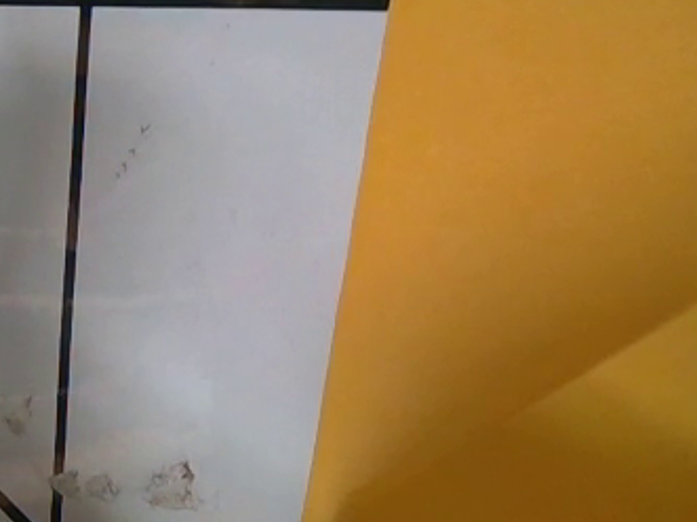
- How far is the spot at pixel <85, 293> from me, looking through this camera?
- 13.7 centimetres
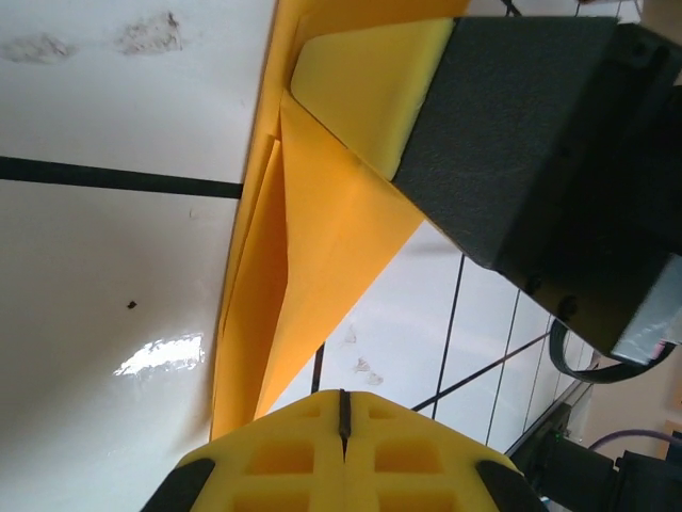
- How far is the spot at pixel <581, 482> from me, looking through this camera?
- 39.2 centimetres
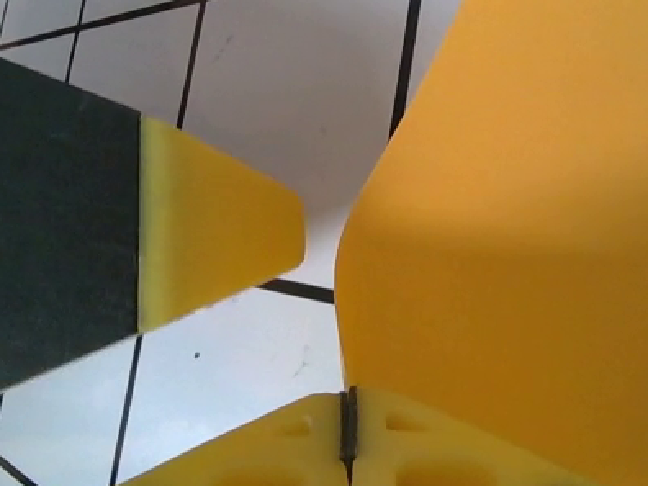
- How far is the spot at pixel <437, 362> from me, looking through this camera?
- 15.2 centimetres
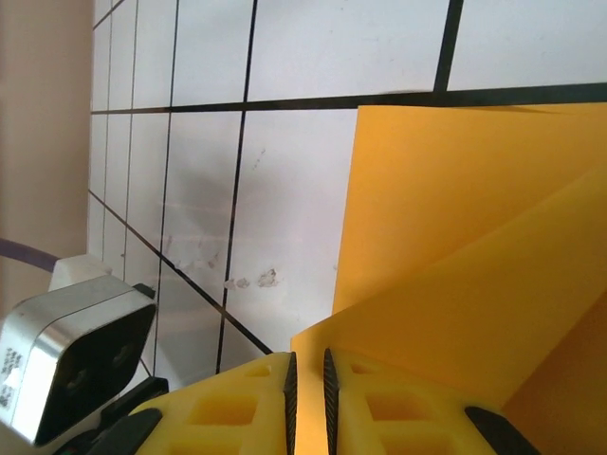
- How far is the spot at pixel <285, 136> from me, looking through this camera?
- 14.5 centimetres
